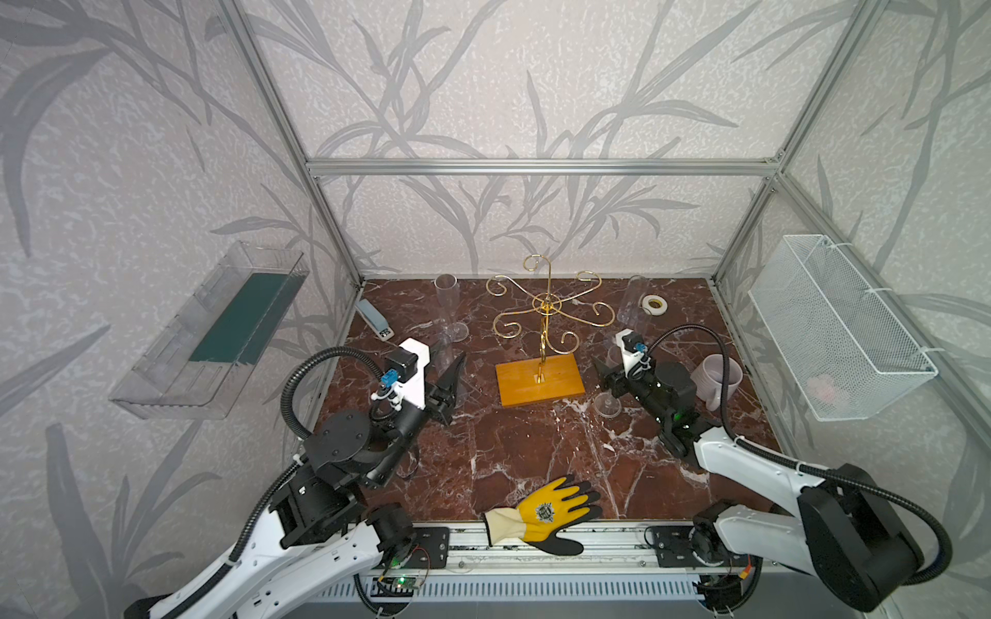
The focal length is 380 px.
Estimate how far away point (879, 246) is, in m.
0.73
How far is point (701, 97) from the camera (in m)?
0.86
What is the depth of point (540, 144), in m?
0.95
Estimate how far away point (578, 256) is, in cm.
122.9
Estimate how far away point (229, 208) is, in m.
0.74
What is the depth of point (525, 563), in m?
0.74
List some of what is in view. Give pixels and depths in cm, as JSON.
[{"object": "clear wine glass", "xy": [629, 314], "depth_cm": 100.1}, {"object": "grey remote control", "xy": [379, 325], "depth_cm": 106.0}, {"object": "green circuit board", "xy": [409, 582], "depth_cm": 71.4}, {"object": "pink item in basket", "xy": [820, 388], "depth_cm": 75.3}, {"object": "gold wire wine glass rack", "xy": [505, 327], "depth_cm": 110.8}, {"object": "yellow wooden rack base", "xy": [520, 383], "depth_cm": 97.7}]
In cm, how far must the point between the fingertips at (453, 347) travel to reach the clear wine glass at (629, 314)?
57.6
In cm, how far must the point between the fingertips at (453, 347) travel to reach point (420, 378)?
11.2
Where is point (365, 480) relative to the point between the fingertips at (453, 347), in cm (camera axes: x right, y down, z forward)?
-9.1, 15.6, -10.4
